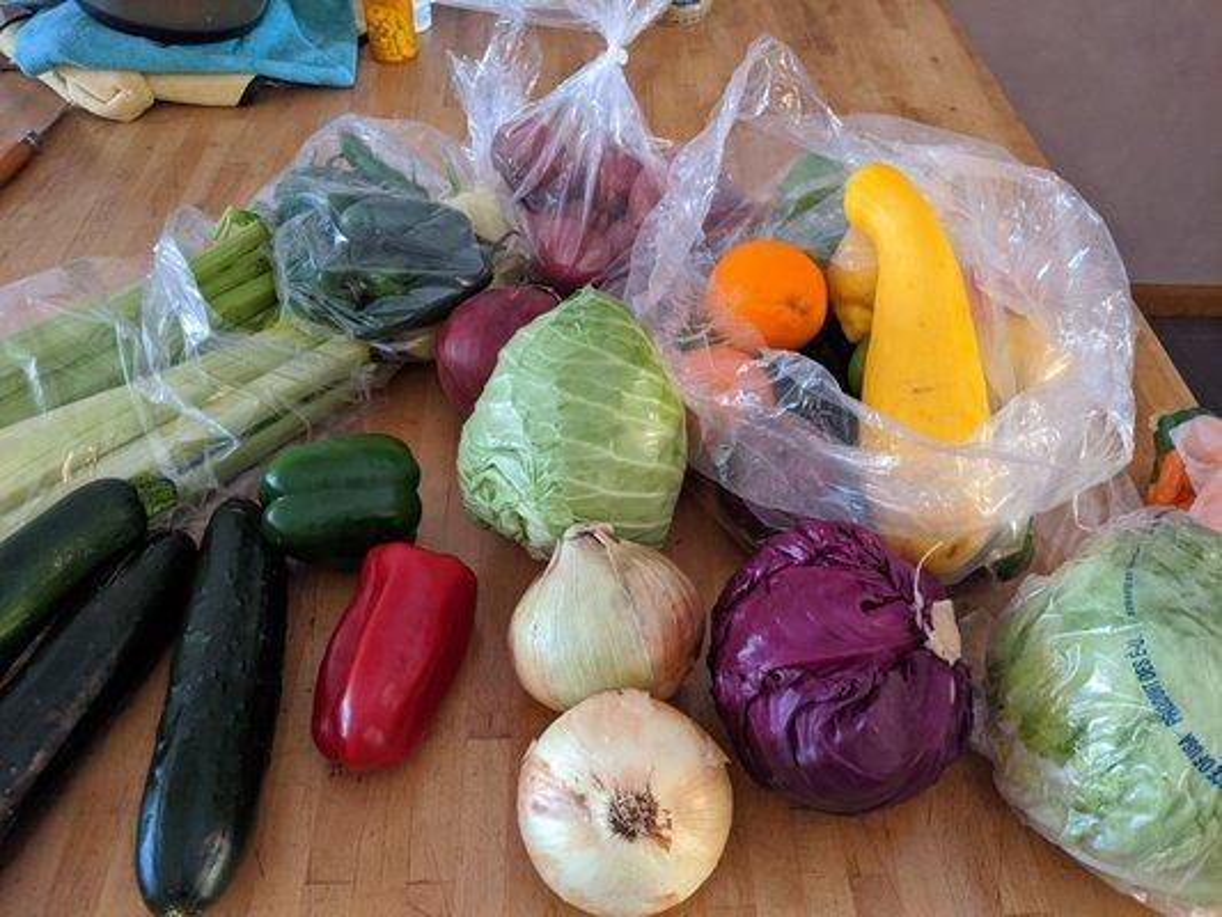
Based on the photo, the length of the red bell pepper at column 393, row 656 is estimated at 12 cm.
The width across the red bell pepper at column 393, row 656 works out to 6 cm.
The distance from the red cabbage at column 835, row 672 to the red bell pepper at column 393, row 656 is 22 cm.
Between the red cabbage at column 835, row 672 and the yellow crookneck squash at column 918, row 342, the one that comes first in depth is the red cabbage.
